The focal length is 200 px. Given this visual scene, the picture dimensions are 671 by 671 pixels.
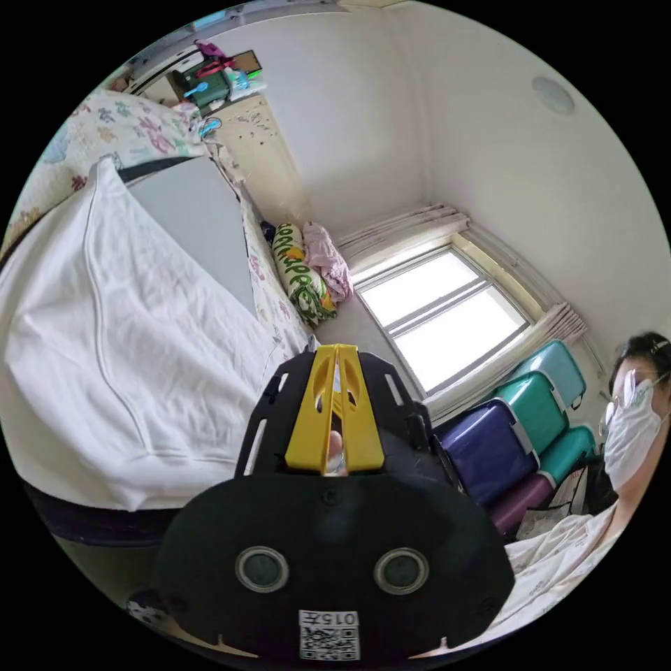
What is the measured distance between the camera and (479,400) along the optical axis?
4.376 ft

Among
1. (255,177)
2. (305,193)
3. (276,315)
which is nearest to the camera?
(276,315)

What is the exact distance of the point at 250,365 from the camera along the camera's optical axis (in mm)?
416

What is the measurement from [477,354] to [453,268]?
4.730 ft

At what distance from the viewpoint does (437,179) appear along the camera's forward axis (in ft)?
8.330

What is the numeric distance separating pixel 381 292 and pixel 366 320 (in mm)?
785

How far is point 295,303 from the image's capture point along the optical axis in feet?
6.043

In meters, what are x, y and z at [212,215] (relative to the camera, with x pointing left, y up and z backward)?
(0.531, 0.526, -0.609)

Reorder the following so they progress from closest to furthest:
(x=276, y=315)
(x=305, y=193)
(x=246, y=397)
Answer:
(x=246, y=397) → (x=276, y=315) → (x=305, y=193)

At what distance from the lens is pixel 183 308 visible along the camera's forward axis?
28.1cm

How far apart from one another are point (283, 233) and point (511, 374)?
280.8 cm

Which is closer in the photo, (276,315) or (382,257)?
(276,315)

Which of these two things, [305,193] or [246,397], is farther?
[305,193]

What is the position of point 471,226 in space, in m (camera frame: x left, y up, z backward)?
(-2.186, 1.928, -2.493)

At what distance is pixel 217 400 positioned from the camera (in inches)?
10.57

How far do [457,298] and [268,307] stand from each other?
2444mm

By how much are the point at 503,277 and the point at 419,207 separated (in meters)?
2.068

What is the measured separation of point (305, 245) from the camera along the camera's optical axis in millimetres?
2040

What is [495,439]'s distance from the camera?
2.491 feet

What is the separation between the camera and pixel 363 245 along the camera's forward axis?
2644 mm

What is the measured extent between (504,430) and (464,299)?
2055 millimetres

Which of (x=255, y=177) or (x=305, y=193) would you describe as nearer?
(x=255, y=177)

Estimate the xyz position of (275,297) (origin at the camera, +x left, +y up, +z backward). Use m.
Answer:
(0.419, 0.295, -1.217)
